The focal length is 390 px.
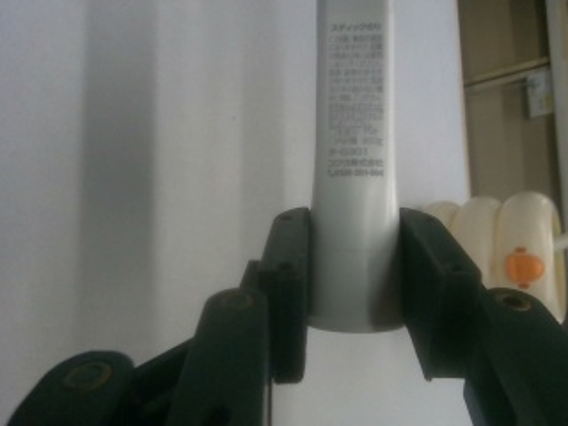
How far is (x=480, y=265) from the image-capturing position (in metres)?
0.248

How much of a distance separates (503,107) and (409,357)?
152.8 centimetres

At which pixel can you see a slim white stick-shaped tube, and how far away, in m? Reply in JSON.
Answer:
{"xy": [352, 160], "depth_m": 0.081}

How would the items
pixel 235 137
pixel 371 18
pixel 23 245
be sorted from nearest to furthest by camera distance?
pixel 371 18 < pixel 23 245 < pixel 235 137

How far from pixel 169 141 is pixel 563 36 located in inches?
59.25

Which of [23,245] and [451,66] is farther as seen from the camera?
[451,66]

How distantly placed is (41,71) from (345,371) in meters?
0.196

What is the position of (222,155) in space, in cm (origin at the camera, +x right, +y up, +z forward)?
(-2.5, 2.4, 16.2)

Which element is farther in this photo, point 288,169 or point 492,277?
point 492,277

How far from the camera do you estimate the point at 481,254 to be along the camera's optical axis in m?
0.248

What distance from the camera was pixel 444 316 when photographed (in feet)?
0.209

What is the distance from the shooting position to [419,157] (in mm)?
331

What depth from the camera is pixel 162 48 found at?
144mm

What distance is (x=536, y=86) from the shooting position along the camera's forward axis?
1.386 metres

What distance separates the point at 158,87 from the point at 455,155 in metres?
0.357

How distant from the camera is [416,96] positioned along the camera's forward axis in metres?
0.334

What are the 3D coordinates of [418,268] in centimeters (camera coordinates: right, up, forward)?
(2.6, -1.1, 7.4)

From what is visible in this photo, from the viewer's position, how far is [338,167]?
0.081 metres
